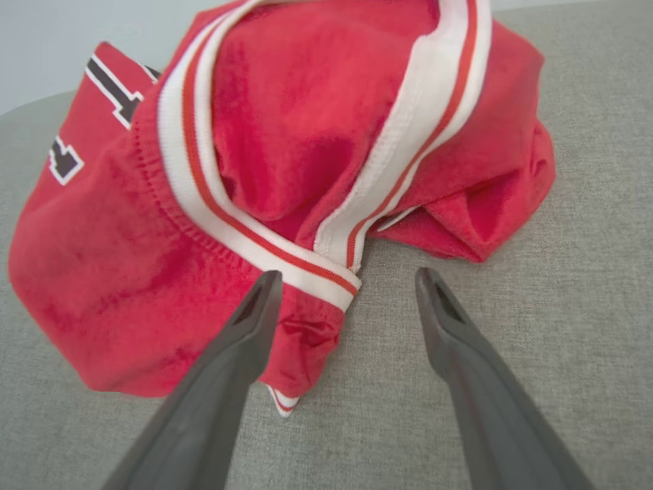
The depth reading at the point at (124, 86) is 0.140 metres.
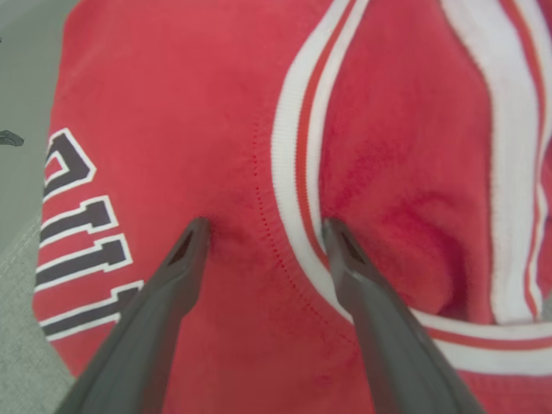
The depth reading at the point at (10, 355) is 0.120 metres.
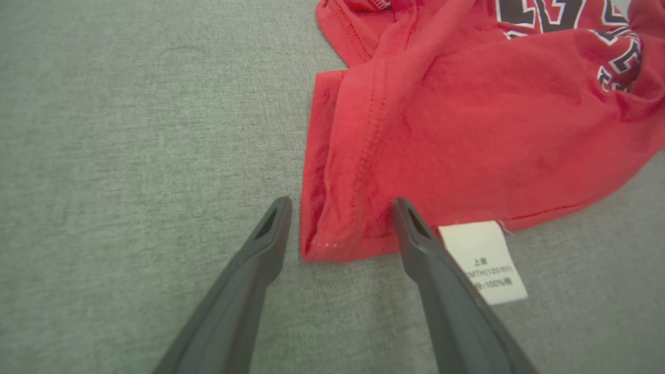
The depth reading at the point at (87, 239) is 0.086 metres.
